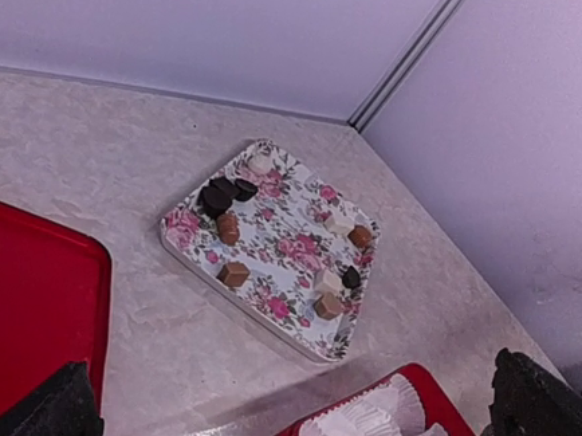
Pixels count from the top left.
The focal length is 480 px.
1. Let me know the depth of the chocolate seen at (247,188). Answer in cm.
53 cm
2. How far into the scene is the floral tray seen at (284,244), counting from the camera? Answer in cm.
52 cm
3. can u tell if the chocolate seen at (247,188) is left or right of gripper
Left
